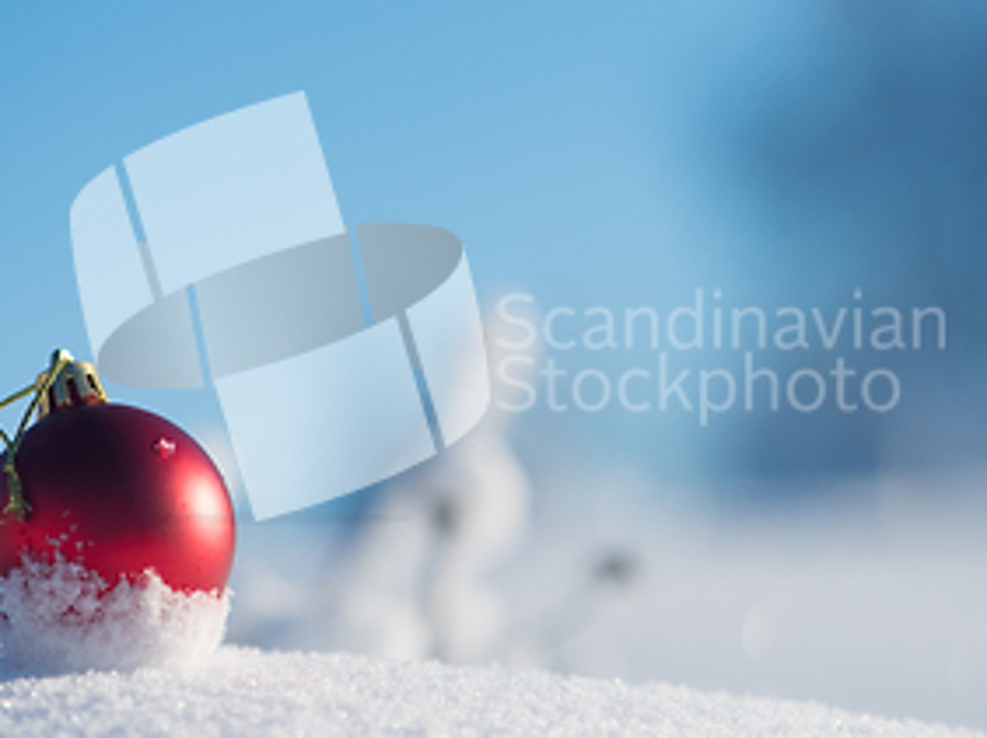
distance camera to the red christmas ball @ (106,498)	31.0 centimetres
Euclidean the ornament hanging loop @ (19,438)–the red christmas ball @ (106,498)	3.1 centimetres
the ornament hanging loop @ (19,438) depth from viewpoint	32.5 centimetres
